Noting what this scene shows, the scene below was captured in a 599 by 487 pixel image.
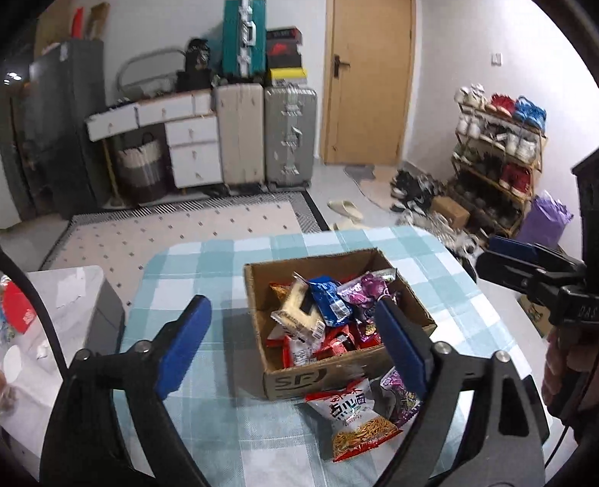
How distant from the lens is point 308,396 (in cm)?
24.3

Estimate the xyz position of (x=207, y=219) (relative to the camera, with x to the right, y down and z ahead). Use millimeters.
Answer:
(-583, -151, 1412)

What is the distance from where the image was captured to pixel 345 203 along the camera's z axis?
157.7 cm

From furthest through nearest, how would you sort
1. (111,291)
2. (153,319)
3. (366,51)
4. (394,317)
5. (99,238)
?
(366,51)
(99,238)
(111,291)
(153,319)
(394,317)

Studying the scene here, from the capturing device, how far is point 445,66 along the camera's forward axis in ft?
4.494

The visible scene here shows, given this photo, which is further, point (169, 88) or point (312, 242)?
point (169, 88)

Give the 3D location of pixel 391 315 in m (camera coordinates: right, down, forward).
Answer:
(0.041, 0.032, 0.096)

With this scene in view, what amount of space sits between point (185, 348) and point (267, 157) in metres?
1.635

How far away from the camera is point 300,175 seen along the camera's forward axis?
1.698m

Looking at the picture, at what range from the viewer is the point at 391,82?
5.851 ft

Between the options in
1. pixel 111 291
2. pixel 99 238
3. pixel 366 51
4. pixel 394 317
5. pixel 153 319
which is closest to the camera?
pixel 394 317

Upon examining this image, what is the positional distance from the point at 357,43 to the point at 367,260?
221.6cm

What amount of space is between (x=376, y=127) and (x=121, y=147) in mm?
2298

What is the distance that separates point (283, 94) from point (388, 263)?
4.652 ft

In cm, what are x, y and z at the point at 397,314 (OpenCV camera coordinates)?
(4.4, 3.2, 9.5)

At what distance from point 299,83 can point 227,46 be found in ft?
1.931

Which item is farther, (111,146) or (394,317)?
(111,146)

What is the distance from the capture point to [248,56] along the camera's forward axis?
44.24 inches

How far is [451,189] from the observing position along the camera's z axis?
1.484 meters

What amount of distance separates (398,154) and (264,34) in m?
1.848

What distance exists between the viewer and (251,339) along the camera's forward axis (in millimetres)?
321

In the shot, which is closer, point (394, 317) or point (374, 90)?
point (394, 317)

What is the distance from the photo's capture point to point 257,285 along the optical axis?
327 millimetres
